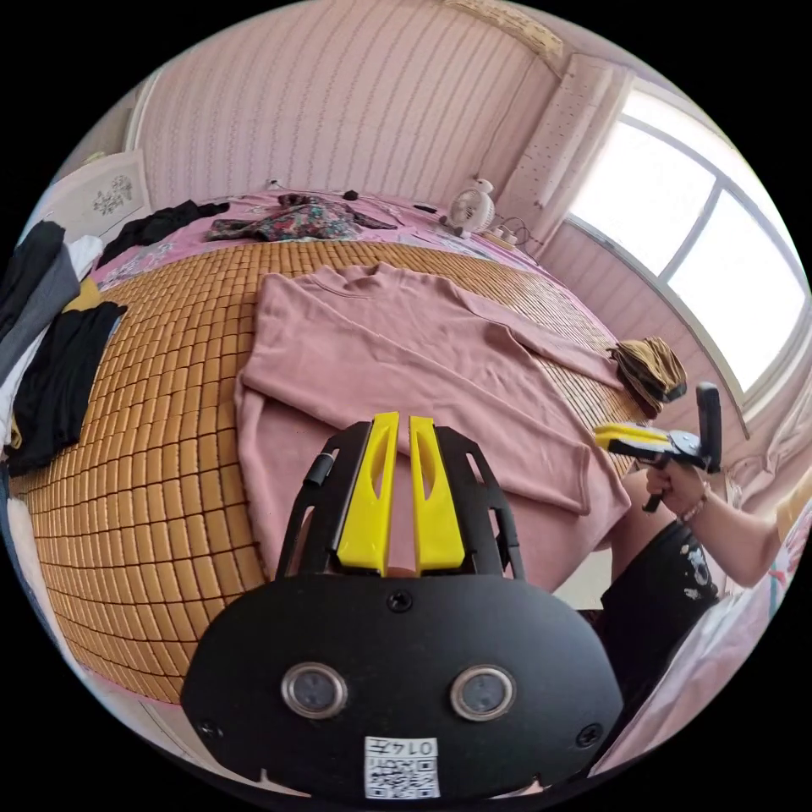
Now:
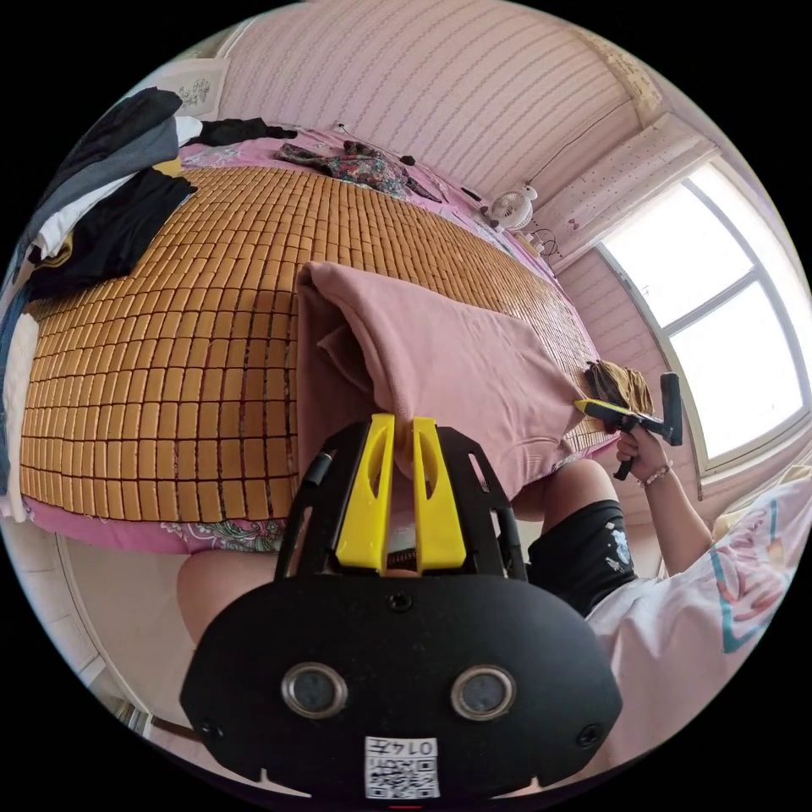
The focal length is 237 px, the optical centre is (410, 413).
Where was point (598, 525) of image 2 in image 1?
[671, 555]
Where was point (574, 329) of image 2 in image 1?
[578, 314]
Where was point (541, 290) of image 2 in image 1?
[532, 285]
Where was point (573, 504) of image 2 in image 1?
[641, 539]
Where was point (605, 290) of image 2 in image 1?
[589, 258]
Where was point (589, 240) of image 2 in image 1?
[560, 216]
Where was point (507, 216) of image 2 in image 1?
[469, 218]
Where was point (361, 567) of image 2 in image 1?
on the gripper
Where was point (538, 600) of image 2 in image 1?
on the gripper
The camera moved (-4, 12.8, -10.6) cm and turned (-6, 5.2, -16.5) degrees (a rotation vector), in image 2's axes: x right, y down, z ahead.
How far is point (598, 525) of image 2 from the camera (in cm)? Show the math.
Same point in image 1: (671, 555)
Lens distortion: too large to triangulate
Estimated depth ≈ 40.8 cm
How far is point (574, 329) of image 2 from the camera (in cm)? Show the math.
Same point in image 1: (578, 314)
Lens distortion: too large to triangulate
Estimated depth ≈ 118.1 cm
